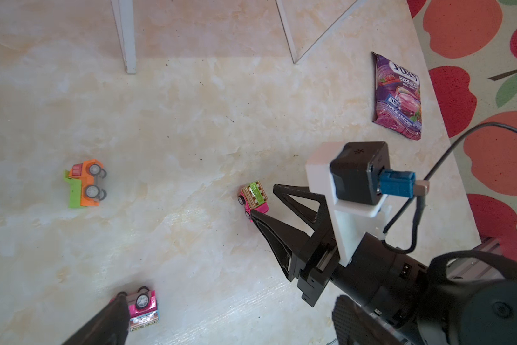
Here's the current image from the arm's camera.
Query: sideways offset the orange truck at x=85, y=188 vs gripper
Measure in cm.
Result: Left: 15.1 cm.
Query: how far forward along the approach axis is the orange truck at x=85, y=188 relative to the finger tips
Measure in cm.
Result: ~13.8 cm.
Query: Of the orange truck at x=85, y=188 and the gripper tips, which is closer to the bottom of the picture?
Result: The gripper tips.
